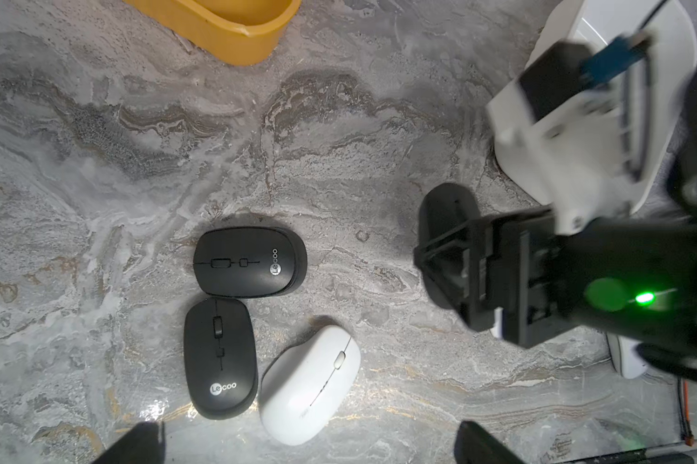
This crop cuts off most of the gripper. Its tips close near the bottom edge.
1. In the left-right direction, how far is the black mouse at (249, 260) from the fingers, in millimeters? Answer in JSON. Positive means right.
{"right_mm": -51}
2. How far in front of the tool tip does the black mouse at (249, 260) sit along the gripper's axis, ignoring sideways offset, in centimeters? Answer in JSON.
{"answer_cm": 17.2}
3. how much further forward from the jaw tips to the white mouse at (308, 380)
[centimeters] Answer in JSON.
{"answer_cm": 13.7}
